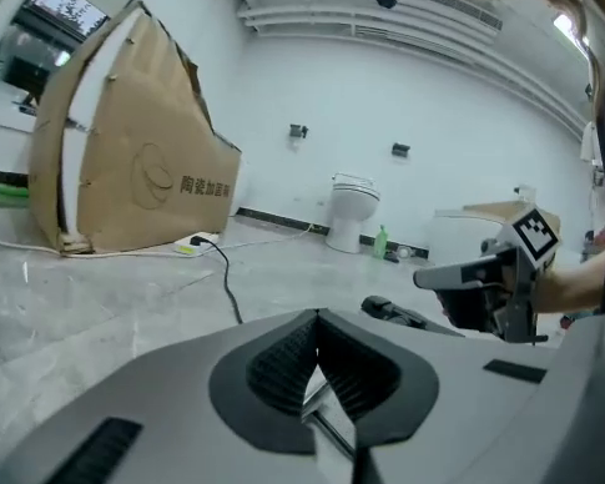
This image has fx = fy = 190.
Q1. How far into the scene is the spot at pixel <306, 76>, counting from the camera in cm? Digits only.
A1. 174

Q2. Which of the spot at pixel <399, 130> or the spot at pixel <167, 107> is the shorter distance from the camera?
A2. spot at pixel <167, 107>

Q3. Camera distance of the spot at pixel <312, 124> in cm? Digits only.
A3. 182

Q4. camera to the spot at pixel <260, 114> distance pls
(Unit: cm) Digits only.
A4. 190

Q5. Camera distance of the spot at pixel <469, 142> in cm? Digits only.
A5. 151

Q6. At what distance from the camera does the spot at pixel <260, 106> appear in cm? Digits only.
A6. 189

